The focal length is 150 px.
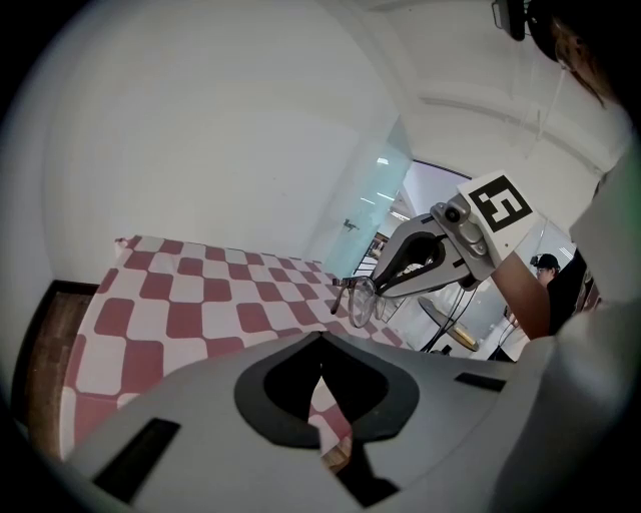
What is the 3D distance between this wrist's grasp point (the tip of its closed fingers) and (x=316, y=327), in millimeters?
293

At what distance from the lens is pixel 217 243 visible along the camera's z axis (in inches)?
38.48

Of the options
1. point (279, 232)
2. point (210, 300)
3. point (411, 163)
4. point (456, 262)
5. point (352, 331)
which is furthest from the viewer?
point (411, 163)

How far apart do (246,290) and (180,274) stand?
0.571 ft

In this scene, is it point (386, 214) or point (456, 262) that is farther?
point (386, 214)

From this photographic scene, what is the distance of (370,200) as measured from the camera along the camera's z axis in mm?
1732

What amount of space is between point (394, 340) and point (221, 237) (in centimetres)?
118.2

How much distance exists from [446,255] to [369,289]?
0.10 metres

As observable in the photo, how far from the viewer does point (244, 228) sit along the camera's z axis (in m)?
1.06

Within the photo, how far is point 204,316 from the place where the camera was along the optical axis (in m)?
0.24

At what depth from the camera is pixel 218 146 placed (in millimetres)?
667

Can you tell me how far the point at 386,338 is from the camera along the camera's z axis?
1.477 feet

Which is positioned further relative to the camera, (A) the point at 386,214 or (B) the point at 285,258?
(A) the point at 386,214

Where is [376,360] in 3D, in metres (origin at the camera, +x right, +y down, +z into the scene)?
(0.028, 0.052, 0.065)

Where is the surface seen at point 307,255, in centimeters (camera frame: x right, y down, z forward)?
(-14.1, -1.3, 162.2)

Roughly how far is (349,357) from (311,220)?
1.39m

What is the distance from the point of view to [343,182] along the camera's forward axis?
1.37 metres

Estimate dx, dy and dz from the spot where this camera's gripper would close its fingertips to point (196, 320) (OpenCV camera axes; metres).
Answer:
(-0.241, 0.065, 0.115)

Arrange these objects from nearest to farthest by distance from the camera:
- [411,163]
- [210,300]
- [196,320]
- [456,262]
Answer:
[456,262] < [196,320] < [210,300] < [411,163]

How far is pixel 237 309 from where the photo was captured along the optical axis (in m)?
0.30

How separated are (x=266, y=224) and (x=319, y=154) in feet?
2.35

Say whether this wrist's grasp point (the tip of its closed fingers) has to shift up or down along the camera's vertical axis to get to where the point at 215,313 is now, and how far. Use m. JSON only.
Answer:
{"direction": "down", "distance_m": 0.061}

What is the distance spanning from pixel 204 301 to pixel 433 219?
0.43 m

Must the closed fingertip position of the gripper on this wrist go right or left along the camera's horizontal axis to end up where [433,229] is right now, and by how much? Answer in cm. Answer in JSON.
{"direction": "right", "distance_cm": 13.1}

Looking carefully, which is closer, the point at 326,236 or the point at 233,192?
the point at 233,192

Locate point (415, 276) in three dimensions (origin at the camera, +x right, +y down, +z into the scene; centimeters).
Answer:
(10.5, 2.1, 15.2)

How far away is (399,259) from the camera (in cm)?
16.8
